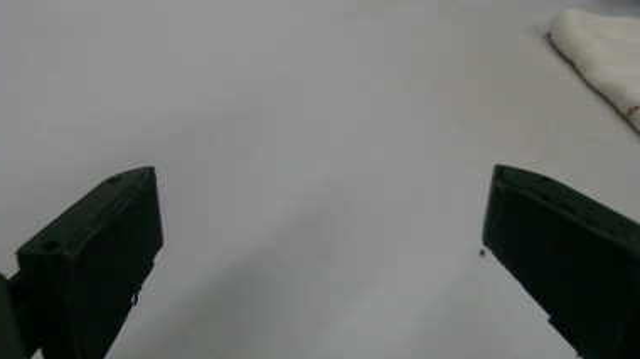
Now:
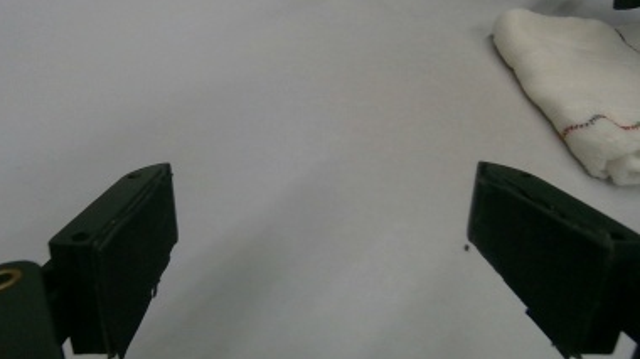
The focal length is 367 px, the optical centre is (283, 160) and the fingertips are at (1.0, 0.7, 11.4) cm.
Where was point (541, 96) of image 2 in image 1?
[602, 83]
